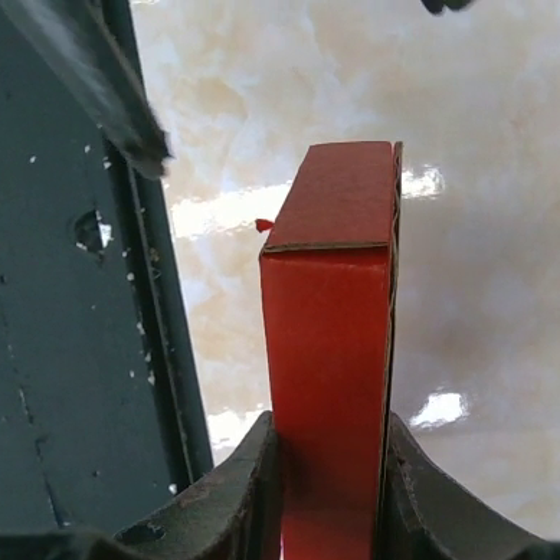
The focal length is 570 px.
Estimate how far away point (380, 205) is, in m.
0.116
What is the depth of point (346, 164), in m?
0.145
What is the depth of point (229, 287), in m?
0.243
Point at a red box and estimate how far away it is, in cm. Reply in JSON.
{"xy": [328, 258], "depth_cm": 9.9}
